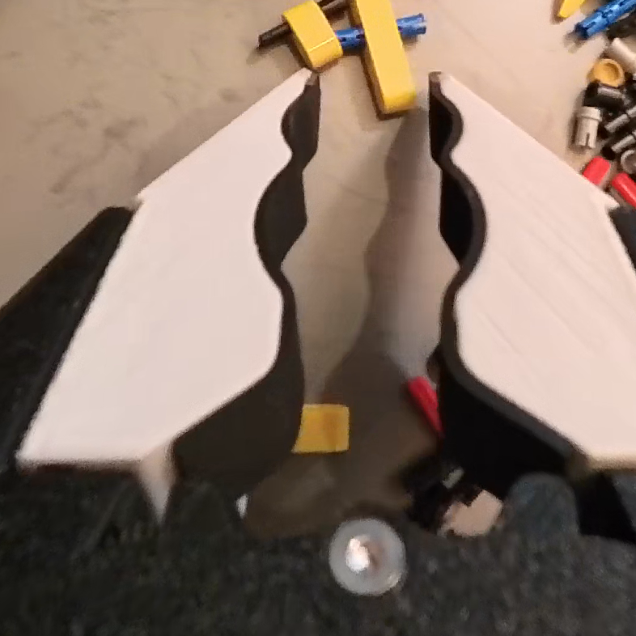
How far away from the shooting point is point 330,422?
0.146 m

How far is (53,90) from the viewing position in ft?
0.472

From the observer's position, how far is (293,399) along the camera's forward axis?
80 mm

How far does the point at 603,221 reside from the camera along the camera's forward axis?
89 mm

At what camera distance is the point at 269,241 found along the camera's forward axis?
0.099 meters

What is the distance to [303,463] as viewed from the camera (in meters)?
0.153

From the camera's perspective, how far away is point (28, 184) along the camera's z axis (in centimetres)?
14.5

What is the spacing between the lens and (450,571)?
2.26 inches

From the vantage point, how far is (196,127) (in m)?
0.147
